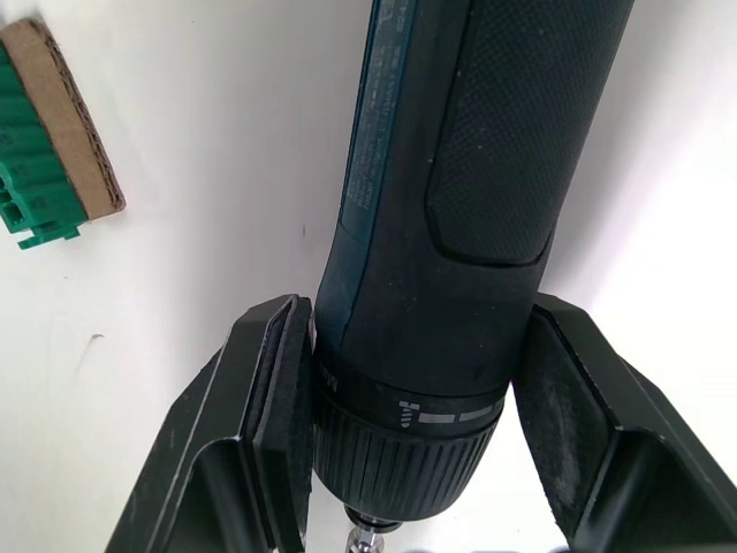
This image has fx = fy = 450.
Question: Please tell me whether the surface at 44,83 or the electric screwdriver located at 484,173 is farther from the camera.
Answer: the surface at 44,83

Question: Can you estimate how far the surface at 120,345 is from the electric screwdriver located at 484,173?
Answer: 4.7 inches

Question: So how far away from us is the surface at 616,391 in this picture?
Answer: 2.5 inches

Question: Compare the depth of the surface at 367,510 and the surface at 120,345. Which is farther?
Answer: the surface at 120,345

Question: Any idea how far the surface at 620,233 is from the surface at 367,510?
Answer: 3.1 inches

